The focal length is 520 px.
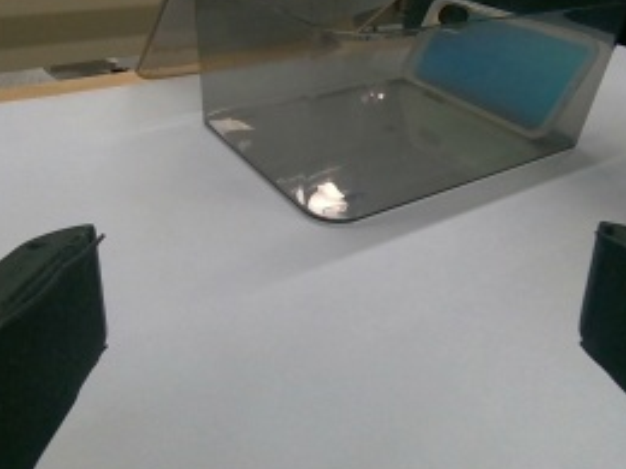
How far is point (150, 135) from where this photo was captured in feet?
1.142

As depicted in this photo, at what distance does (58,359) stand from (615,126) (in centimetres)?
43.5

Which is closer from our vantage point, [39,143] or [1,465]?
[1,465]

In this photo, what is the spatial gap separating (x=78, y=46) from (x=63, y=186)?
1.243 m

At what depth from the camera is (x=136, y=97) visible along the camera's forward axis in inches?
15.86

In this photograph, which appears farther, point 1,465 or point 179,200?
point 179,200

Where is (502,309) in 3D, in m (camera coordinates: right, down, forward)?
(0.081, 0.032, 0.230)

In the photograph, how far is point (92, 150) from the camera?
1.070 feet

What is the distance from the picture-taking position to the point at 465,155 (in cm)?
30.1

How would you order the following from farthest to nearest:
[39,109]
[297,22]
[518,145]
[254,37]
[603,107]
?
1. [603,107]
2. [39,109]
3. [518,145]
4. [254,37]
5. [297,22]

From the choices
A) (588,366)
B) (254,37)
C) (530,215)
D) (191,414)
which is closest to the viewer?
(191,414)

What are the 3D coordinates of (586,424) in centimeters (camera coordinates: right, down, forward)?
(9.3, 6.5, 18.5)

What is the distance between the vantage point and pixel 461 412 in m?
0.185

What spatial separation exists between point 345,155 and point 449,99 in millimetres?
64

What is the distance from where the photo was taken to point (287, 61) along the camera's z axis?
0.249m

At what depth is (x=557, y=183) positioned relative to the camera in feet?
1.063

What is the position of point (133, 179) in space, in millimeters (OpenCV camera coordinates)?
(-105, -32, 300)

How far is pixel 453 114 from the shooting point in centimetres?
27.7

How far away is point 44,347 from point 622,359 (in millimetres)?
92

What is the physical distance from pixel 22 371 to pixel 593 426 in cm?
18.4

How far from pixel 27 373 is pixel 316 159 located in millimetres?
203

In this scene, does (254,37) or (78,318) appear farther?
(254,37)

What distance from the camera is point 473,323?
0.727 ft
